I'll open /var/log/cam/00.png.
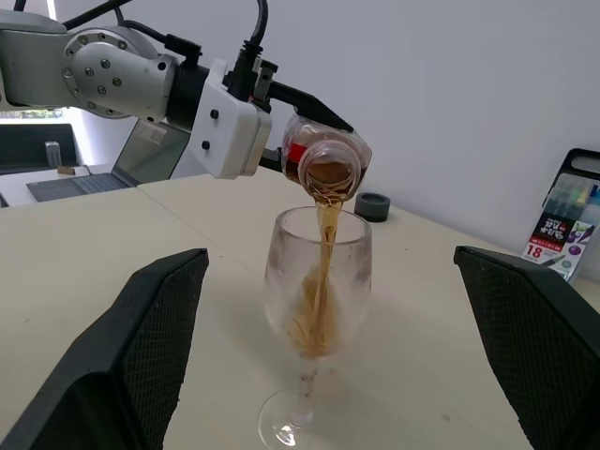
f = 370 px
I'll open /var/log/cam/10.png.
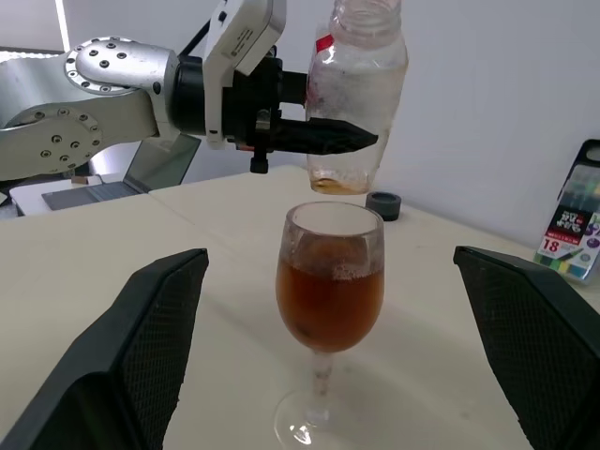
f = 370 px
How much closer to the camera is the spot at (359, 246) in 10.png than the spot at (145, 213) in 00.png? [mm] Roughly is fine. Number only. 384
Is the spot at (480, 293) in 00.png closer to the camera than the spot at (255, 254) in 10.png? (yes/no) yes
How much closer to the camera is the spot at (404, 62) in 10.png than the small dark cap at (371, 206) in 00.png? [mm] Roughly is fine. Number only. 413
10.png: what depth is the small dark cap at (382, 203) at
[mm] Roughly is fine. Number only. 635
